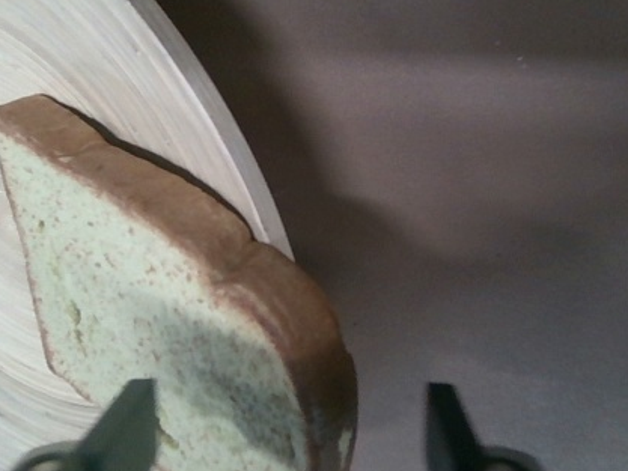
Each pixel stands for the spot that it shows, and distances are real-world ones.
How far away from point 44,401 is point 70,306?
0.11 meters

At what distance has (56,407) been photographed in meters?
0.28

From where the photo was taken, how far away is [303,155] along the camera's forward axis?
18.2cm

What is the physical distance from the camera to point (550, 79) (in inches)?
5.54

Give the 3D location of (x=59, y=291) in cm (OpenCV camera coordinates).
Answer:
(-8.6, 1.9, 20.2)

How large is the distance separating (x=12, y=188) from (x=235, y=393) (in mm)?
104

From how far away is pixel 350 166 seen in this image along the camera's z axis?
0.18 meters

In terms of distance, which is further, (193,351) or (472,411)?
(472,411)

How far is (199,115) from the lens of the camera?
0.468 ft

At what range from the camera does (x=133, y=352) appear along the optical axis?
180mm

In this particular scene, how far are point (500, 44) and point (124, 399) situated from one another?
128 millimetres

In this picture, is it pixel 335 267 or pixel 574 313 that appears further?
pixel 335 267

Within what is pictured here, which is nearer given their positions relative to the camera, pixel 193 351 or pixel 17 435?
pixel 193 351

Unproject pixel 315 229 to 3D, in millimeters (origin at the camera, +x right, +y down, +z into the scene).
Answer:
(1, -2, 194)

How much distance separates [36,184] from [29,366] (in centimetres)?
14.0

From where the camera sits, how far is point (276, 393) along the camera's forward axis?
0.14 meters

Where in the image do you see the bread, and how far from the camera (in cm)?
(149, 298), 16.0 cm

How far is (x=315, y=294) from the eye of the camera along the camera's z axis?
0.468 feet
